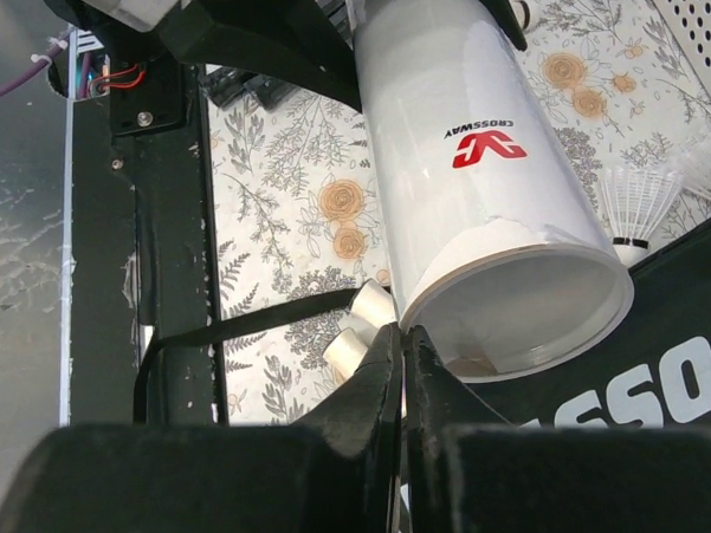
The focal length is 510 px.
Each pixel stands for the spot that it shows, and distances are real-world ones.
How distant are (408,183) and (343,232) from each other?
0.30 meters

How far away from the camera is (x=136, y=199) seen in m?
0.48

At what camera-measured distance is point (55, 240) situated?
482 millimetres

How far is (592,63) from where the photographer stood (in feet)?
1.49

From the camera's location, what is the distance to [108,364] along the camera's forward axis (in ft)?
1.44

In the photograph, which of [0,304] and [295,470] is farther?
[0,304]

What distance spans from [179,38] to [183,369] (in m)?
0.31

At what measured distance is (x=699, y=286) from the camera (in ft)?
1.10

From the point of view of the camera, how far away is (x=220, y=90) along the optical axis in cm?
48.6

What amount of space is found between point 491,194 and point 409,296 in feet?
0.11

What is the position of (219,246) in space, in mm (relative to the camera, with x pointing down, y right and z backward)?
(-17, -116, -458)

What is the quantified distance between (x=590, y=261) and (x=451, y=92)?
6.7 centimetres

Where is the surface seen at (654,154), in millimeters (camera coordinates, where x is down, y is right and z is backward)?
(-98, 259, -419)

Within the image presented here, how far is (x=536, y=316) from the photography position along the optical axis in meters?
0.15

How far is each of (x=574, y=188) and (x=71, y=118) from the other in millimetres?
524

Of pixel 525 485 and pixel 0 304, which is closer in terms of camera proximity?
pixel 525 485

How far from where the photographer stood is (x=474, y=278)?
0.479 ft

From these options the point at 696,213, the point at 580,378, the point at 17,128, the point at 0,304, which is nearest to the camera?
the point at 580,378

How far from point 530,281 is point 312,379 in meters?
0.29

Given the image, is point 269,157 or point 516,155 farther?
point 269,157

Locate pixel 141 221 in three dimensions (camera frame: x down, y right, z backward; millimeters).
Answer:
(-40, -189, -476)

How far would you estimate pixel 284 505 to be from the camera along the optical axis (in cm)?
3.2

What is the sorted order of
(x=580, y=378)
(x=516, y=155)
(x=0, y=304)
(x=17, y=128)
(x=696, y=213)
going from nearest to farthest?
(x=516, y=155) < (x=580, y=378) < (x=696, y=213) < (x=0, y=304) < (x=17, y=128)
